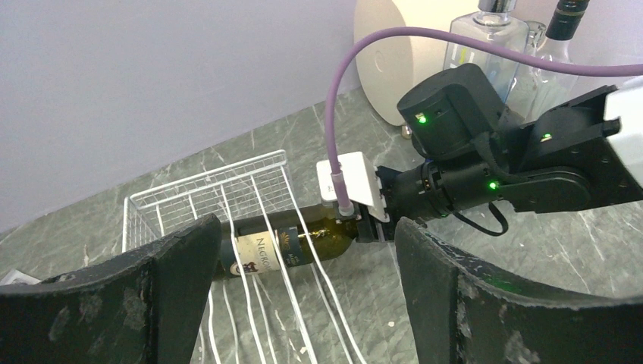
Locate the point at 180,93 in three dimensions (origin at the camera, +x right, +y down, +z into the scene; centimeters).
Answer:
(-25.5, -16.4, 59.1)

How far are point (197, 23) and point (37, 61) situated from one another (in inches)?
9.22

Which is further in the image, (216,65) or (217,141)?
(217,141)

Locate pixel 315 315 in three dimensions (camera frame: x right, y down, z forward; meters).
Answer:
(-0.006, 0.169, 0.420)

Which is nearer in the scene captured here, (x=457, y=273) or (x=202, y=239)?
(x=457, y=273)

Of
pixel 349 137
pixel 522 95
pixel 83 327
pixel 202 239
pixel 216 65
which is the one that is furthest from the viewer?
pixel 349 137

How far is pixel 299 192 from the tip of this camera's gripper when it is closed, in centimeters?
42.0

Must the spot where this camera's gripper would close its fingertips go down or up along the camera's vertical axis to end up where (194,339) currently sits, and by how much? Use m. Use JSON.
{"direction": "down", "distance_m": 0.039}

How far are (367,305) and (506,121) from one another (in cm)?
27.5

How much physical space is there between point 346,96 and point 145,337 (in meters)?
0.724

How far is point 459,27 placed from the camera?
1.116ft

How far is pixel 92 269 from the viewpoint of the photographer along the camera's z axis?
8.5 cm

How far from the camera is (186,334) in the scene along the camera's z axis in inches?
4.42

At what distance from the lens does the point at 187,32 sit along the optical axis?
541 mm

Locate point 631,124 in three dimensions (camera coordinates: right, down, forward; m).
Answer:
(0.187, -0.036, 0.195)

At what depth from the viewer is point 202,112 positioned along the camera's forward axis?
63.3 cm

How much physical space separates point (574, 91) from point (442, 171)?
0.498 meters

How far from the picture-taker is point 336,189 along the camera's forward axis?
0.909 feet

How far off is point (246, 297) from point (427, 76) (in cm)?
42.3

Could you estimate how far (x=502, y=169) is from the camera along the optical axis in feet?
0.837

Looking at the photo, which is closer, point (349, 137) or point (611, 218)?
point (611, 218)

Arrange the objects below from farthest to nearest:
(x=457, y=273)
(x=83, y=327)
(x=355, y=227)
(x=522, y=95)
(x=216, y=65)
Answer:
(x=216, y=65), (x=522, y=95), (x=355, y=227), (x=457, y=273), (x=83, y=327)

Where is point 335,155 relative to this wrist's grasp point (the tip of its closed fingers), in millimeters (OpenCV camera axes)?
(19, -42, 124)

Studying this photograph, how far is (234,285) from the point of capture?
0.459 m

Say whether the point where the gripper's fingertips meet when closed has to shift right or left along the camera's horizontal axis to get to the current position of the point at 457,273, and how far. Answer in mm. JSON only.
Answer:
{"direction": "right", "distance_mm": 41}

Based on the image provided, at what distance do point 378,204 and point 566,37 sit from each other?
1.042 feet

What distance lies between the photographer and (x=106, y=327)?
69 millimetres
